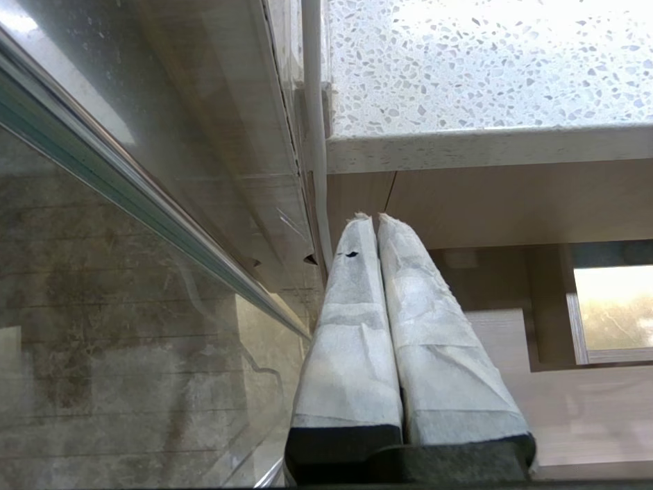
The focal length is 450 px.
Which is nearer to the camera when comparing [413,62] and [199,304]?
[413,62]

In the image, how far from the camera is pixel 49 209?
101.8 cm

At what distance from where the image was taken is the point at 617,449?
675 mm

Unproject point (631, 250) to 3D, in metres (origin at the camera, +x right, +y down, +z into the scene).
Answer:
(0.540, 0.011, 0.783)

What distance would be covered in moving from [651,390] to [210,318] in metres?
0.806

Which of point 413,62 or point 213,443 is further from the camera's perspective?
point 213,443

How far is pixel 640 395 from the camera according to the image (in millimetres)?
692

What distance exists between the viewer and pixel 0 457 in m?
0.890

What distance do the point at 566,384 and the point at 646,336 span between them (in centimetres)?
16.6

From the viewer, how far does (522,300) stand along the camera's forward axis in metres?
0.726

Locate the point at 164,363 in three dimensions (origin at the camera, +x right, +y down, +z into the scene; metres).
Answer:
(-0.337, 0.247, 0.927)

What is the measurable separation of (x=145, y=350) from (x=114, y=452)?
20.2cm

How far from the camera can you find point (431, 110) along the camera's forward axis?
217 mm

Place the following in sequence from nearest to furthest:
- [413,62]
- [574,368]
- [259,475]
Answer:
1. [413,62]
2. [574,368]
3. [259,475]

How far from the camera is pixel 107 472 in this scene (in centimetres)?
87.5

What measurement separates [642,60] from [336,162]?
16.3 cm

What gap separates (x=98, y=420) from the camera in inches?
35.47

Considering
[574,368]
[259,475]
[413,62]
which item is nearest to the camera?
[413,62]

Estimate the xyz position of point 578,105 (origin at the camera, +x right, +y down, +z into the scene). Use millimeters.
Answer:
(123, -68, 218)

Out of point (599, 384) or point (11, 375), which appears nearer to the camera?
point (599, 384)

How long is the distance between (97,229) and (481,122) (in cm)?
98.0

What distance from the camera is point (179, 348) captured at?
935 millimetres

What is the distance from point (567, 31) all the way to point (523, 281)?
569 millimetres
